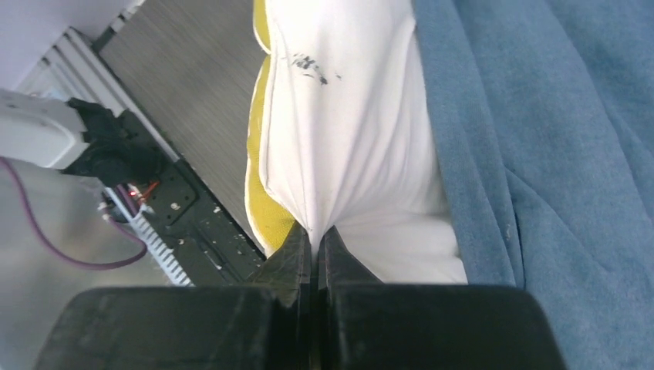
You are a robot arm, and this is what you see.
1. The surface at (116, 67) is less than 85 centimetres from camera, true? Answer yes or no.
Yes
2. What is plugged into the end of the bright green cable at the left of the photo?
The cable at the left is purple, not bright green, and it runs to the white and black device there.
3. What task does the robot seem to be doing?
Handling or folding clothes
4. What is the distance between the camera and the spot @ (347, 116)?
Approx. 14.1 centimetres
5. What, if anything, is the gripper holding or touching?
The gripper is pinching a piece of white fabric with a yellow part along its edge.
